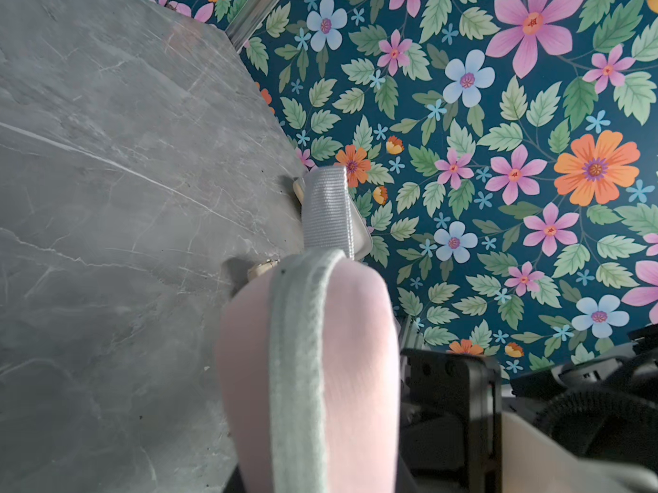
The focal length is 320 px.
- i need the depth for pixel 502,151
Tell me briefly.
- Its depth is about 631mm.
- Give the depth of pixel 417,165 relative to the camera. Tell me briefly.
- Pixel 417,165 sits about 698mm away.
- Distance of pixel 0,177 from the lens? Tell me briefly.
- That's 251mm.
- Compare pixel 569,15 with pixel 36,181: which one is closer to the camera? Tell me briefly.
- Pixel 36,181 is nearer.
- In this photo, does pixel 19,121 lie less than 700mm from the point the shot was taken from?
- yes
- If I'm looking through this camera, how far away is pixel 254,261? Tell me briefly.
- The camera is 440mm from pixel 254,261.
